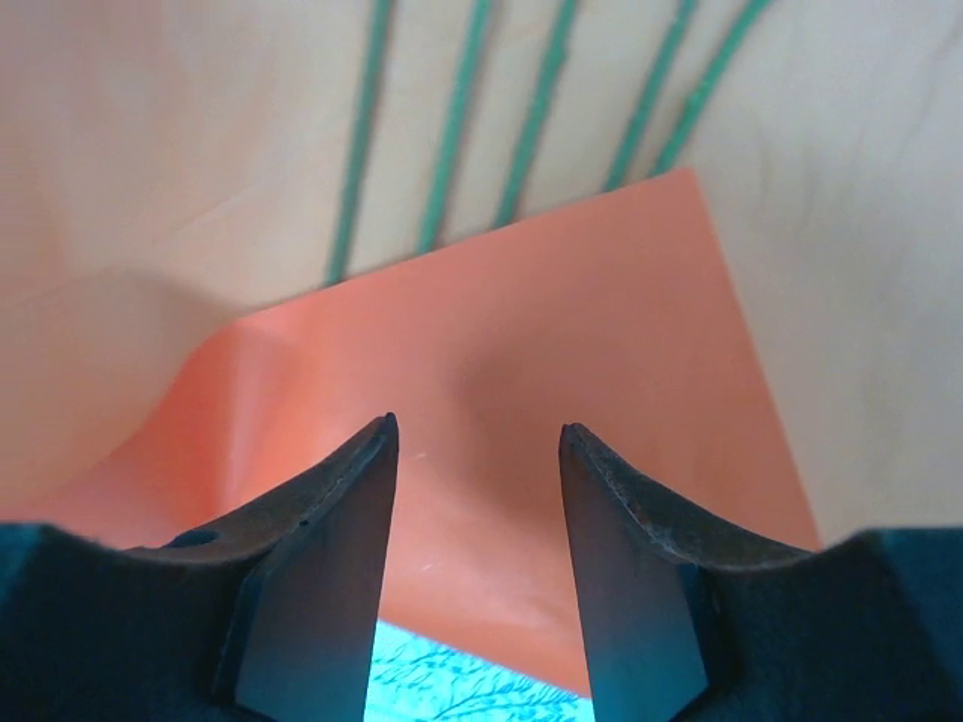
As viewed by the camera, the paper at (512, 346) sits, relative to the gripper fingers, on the right.
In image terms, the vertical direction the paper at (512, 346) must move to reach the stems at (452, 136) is up.
